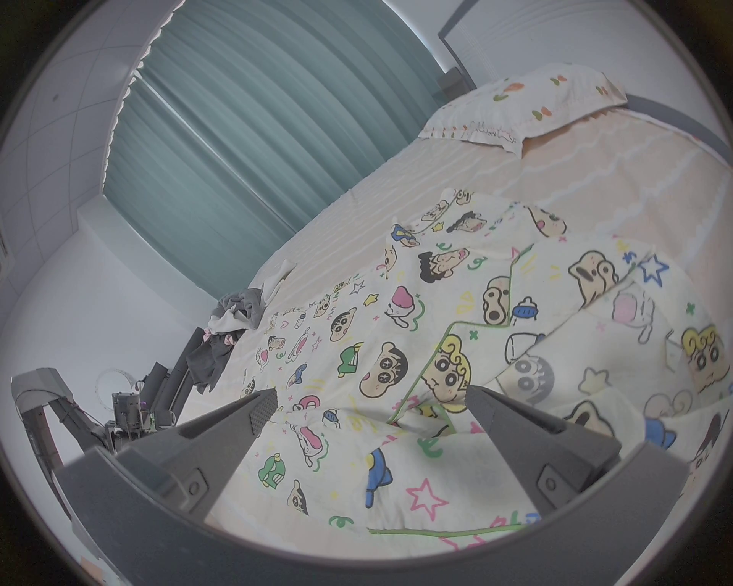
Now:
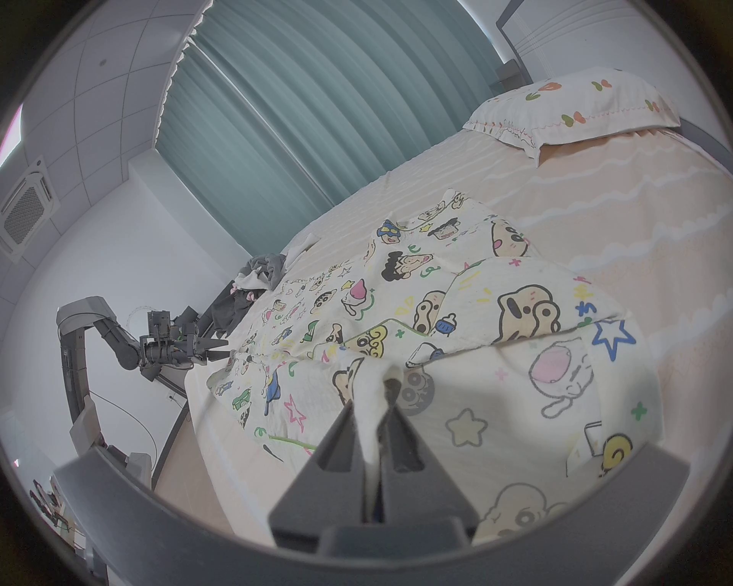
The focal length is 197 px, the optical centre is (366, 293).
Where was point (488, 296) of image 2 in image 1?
[558, 271]
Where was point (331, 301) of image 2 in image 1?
[358, 321]
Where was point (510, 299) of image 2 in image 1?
[578, 268]
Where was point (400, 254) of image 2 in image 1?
[430, 254]
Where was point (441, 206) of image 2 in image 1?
[443, 205]
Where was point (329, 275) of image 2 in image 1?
[336, 295]
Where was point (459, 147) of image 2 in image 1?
[423, 155]
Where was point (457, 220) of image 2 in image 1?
[474, 213]
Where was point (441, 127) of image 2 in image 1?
[392, 141]
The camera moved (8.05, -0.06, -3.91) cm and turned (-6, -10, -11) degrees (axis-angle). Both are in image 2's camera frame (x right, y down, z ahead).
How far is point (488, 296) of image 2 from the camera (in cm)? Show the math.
In image 1: (558, 271)
Lens distortion: too large to triangulate
Depth ≈ 12.0 cm
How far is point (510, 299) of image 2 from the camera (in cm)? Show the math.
In image 1: (578, 268)
Lens distortion: too large to triangulate
Depth ≈ 10.7 cm
